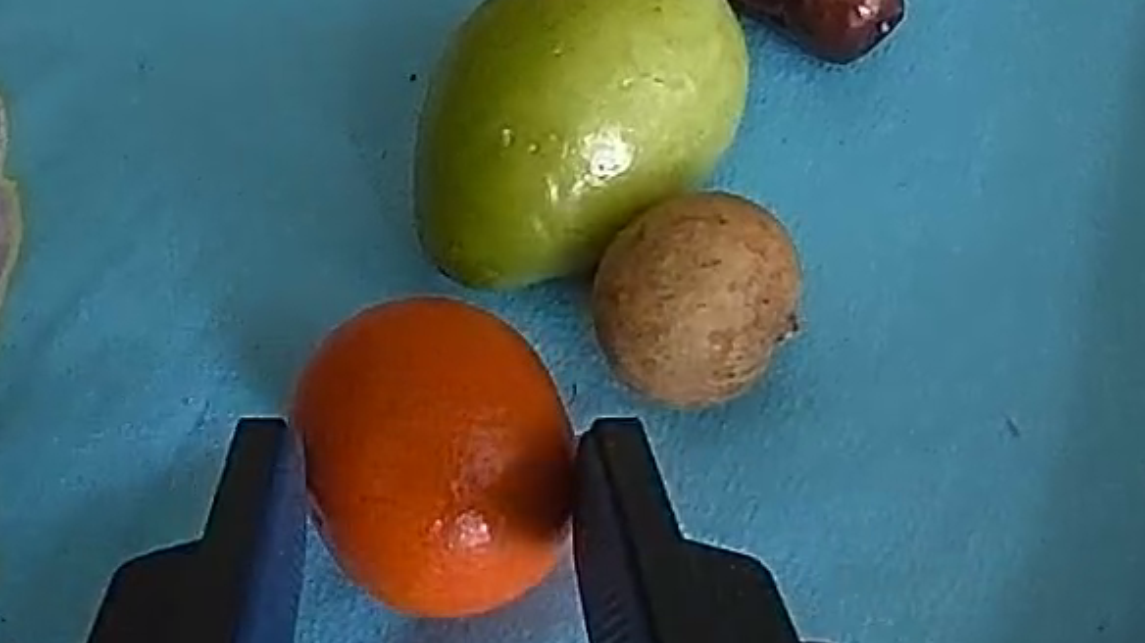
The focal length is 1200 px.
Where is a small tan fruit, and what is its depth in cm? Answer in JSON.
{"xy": [698, 289], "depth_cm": 13.2}
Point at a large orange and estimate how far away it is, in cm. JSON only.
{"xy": [436, 440], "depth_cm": 11.8}
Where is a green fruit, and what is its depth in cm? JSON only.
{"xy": [589, 95], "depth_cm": 14.3}
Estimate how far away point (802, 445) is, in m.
0.14
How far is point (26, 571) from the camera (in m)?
0.14
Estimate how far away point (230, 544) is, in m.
0.10
